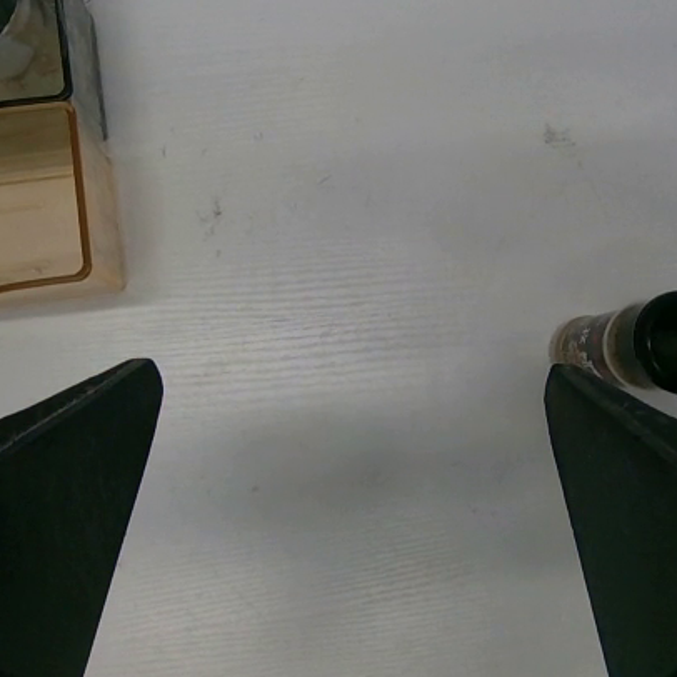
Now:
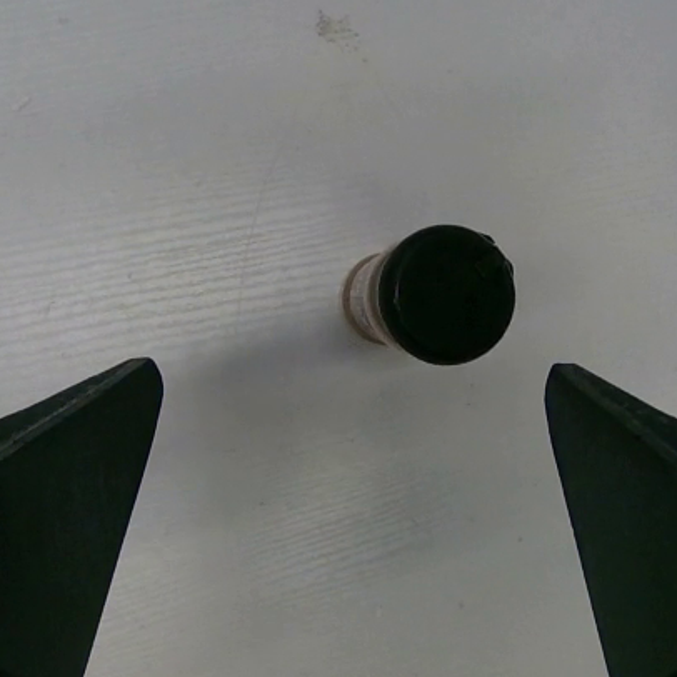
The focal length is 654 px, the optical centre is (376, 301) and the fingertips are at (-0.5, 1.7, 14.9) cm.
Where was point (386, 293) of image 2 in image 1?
[640, 338]
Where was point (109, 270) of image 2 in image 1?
[374, 309]
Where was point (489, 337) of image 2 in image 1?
out of view
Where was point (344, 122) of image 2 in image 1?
[562, 210]
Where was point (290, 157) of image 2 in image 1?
[519, 234]
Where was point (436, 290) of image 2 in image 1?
[676, 338]
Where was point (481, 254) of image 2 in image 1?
out of view
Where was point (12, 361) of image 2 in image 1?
[295, 372]
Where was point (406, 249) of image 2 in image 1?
[654, 307]
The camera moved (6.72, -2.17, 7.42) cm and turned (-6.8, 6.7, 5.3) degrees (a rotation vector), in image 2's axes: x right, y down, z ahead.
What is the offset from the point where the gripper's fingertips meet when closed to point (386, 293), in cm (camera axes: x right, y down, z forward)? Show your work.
Same point in image 1: (640, 338)
Lens distortion: small
Without the rotation = (640, 338) rotated by (6.8, -6.7, -5.3) degrees = (554, 240)
Disparity in x = 554 − 386 = 168 px
Pixels from centre = 554 − 376 = 178 px
Depth = (focal length × move right − pixels from centre × move ahead) / disparity = (654 × 6.72 − 178 × 7.42) / 168 = (4394.88 − 1320.76) / 168 = 3074.12 / 168 = 18.3 cm
Right of the camera = (x − centre x) × depth / focal length = (386 − 376) × 18.3 / 654 = 0.3 cm
Down from the camera = (y − centre y) × depth / focal length = (293 − 301) × 18.3 / 654 = -0.2 cm
Offset = (right, down, depth) − fingertips = (0.3, -0.2, 18.3) − (-0.5, 1.7, 14.9) = (0.8, -1.9, 3.4) cm
Is that point where the fingertips would close? no
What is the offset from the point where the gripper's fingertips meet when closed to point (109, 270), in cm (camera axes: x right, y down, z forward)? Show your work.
Same point in image 1: (374, 309)
Lens distortion: small
Without the rotation = (374, 309) rotated by (6.8, -6.7, -5.3) degrees = (294, 235)
Disparity in x = 294 − 109 = 185 px
Pixels from centre = 294 − 376 = -82 px
Depth = (focal length × move right − pixels from centre × move ahead) / disparity = (654 × 6.72 − (-82) × 7.42) / 185 = (4394.88 − (-608.44)) / 185 = 5003.32 / 185 = 27.0 cm
Right of the camera = (x − centre x) × depth / focal length = (109 − 376) × 27.0 / 654 = -11.0 cm
Down from the camera = (y − centre y) × depth / focal length = (270 − 301) × 27.0 / 654 = -1.3 cm
Offset = (right, down, depth) − fingertips = (-11.0, -1.3, 27.0) − (-0.5, 1.7, 14.9) = (-10.5, -3.0, 12.1) cm
Is that point where the fingertips would close? no
